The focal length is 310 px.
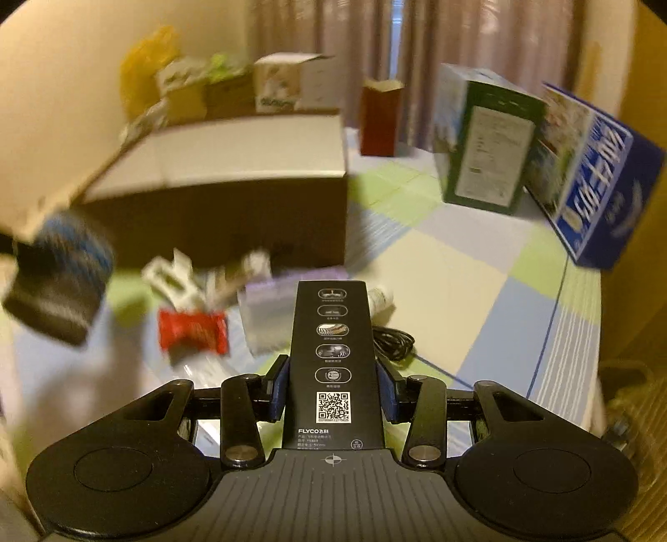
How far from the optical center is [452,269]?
0.35 meters

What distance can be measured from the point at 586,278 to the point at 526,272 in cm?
12.1

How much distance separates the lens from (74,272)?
19.1 cm

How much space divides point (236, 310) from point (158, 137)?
0.38 m

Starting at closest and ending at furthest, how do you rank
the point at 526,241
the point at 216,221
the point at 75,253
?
1. the point at 75,253
2. the point at 216,221
3. the point at 526,241

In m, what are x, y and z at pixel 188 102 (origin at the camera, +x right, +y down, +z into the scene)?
(-0.595, -0.766, 1.017)

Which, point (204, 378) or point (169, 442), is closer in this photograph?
point (169, 442)

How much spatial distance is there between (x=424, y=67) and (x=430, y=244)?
121.5 centimetres

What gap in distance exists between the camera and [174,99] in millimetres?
1017

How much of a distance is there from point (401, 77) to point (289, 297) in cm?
137.0

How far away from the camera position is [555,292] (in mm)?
329

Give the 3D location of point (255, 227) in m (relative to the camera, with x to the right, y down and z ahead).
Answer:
(-0.079, -0.063, 0.308)

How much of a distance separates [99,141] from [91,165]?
0.467 feet

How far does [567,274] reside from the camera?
13.83 inches

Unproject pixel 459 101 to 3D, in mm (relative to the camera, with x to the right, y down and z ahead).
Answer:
(181, -268, 364)

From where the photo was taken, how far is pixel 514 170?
1.270ft

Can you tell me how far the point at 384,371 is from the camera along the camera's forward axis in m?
0.11

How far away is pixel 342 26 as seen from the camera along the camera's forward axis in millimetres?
1143

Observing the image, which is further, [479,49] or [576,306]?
[479,49]

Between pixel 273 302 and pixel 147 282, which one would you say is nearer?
pixel 273 302

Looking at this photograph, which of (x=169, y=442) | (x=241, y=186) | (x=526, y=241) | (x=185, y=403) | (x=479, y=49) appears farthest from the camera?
(x=479, y=49)

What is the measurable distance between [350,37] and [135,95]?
44.64 inches

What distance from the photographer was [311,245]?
32.7 centimetres
